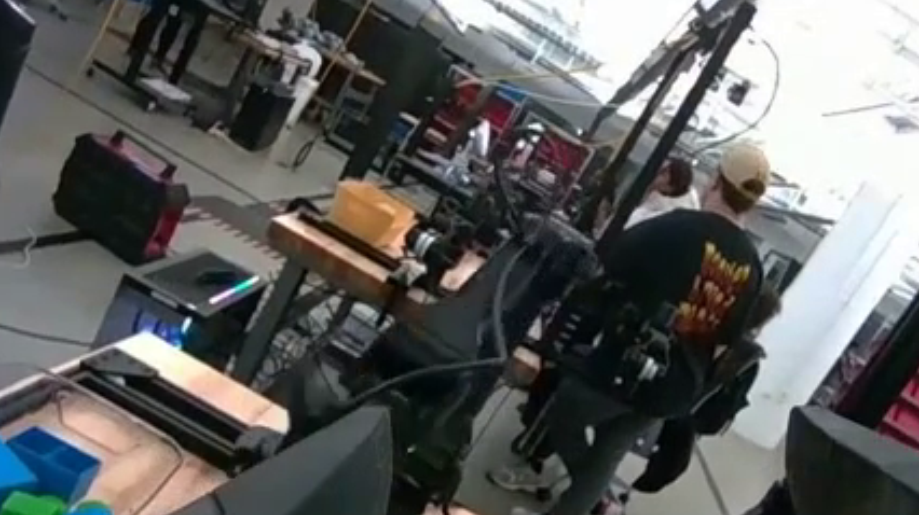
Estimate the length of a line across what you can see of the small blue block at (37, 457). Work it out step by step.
Real span ~ 7.0 cm
Edges: (8, 440), (87, 486)
Apparent span = sqrt((87 - 8)**2 + (486 - 440)**2) = 91 px
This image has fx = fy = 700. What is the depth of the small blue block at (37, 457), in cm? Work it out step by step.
Depth = focal length * real span / apparent span = 700 * 7.0 / 91 = 53.8 cm
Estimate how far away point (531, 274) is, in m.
0.643
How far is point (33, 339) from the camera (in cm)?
224.8
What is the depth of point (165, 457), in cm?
72.3
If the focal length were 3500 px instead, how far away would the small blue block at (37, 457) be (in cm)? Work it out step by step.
Depth = focal length * real span / apparent span = 3500 * 7.0 / 91 = 269.2 cm
